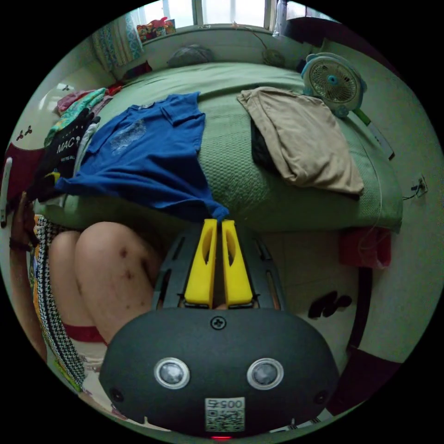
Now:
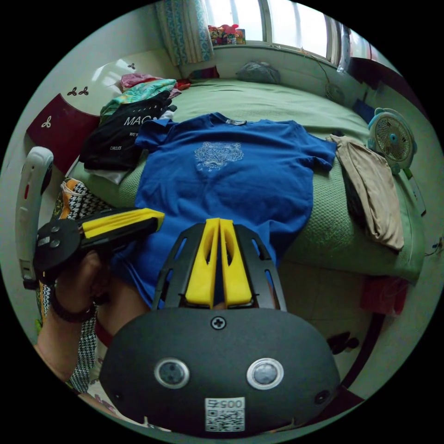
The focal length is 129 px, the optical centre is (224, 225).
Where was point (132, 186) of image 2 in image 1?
[72, 204]
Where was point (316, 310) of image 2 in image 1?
[288, 276]
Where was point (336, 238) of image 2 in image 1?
[242, 196]
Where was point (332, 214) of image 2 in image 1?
[228, 170]
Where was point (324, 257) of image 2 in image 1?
[238, 221]
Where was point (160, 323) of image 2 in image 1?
on the gripper
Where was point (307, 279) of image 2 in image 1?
[269, 247]
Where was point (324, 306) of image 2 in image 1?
[297, 271]
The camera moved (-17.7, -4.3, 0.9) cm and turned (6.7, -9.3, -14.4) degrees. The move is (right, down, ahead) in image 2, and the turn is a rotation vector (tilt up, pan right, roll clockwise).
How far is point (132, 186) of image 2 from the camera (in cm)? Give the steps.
Same point in image 1: (72, 204)
Lens distortion: too large to triangulate
Estimated depth ≈ 35.0 cm
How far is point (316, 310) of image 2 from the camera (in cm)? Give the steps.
Same point in image 1: (288, 276)
Lens distortion: too large to triangulate
Estimated depth ≈ 56.0 cm
